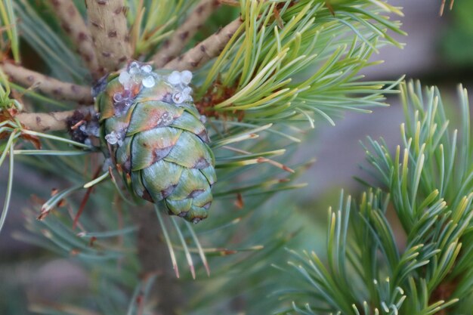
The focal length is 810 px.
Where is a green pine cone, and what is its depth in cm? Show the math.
Location: (158, 138)
Opposite edges: (123, 70), (197, 221)
Apparent size = sqrt((197 - 123)**2 + (221 - 70)**2) = 168 px
Real size ~ 5.6 cm
Distance from the camera = focal length * real size / apparent size = 810 * 5.6 / 168 = 27.0 cm
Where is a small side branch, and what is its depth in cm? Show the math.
Location: (49, 119)
Opposite edges: (21, 123), (92, 112)
Apparent size = sqrt((92 - 21)**2 + (123 - 112)**2) = 72 px
Real size ~ 2.5 cm
Distance from the camera = focal length * real size / apparent size = 810 * 2.5 / 72 = 28.1 cm
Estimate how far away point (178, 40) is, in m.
0.309
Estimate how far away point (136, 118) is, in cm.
26.8
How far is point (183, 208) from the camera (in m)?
0.268
